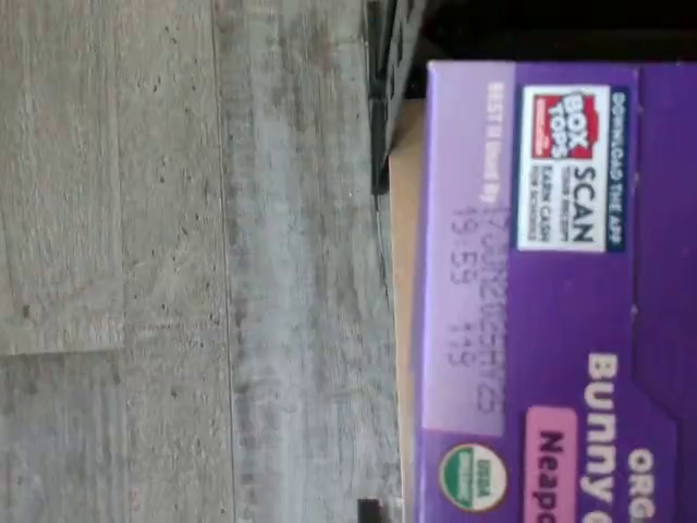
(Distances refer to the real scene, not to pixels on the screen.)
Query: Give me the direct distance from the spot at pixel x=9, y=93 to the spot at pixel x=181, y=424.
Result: 20.9 centimeters
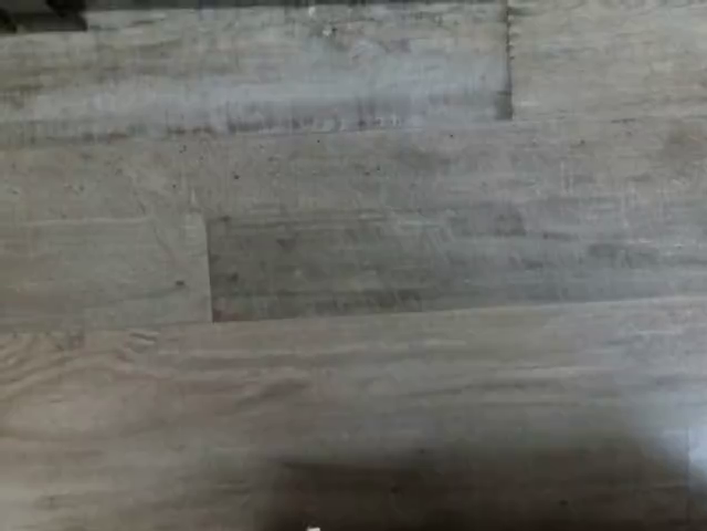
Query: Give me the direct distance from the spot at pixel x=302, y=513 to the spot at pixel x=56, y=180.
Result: 32.3 centimeters
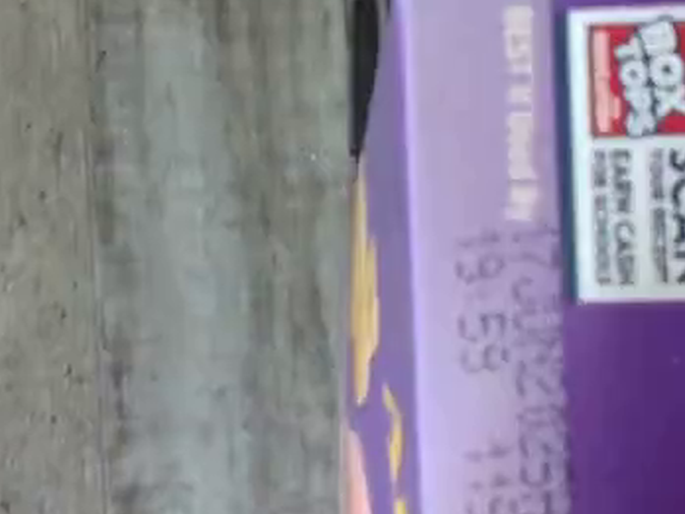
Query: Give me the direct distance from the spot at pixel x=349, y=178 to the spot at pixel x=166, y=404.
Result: 9.4 centimeters
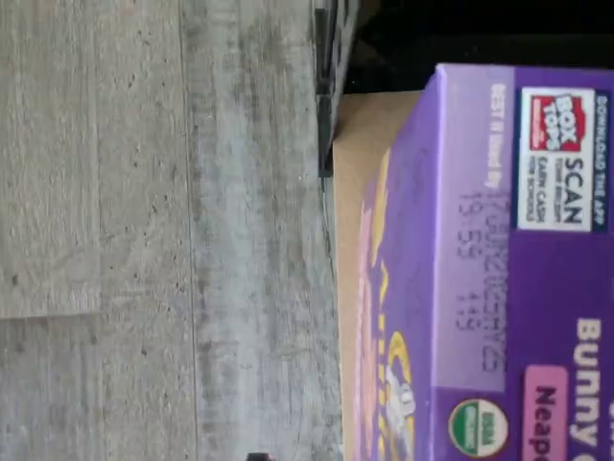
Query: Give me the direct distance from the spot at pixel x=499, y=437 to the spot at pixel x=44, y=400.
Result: 33.7 centimeters
